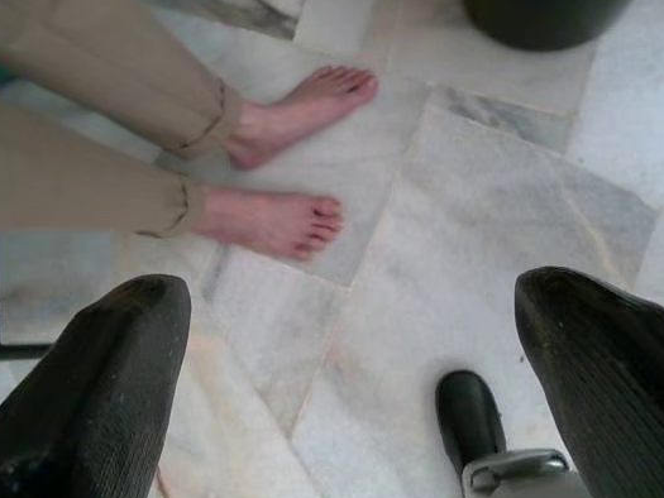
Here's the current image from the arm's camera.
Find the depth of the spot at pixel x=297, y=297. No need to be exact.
Maybe 0.70 m.
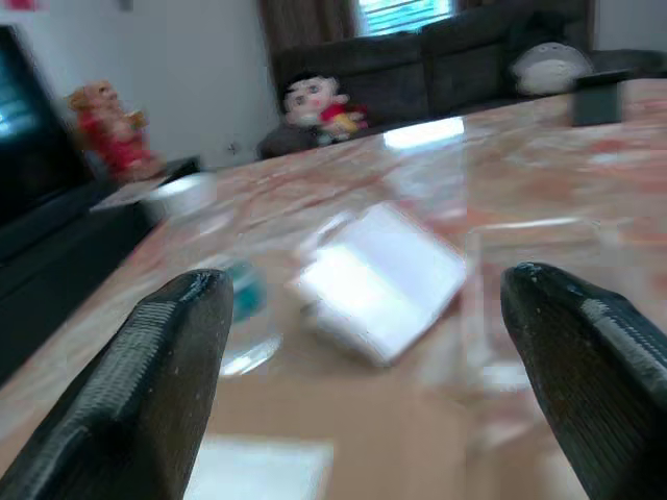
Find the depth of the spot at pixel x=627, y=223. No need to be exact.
Maybe 0.35 m.
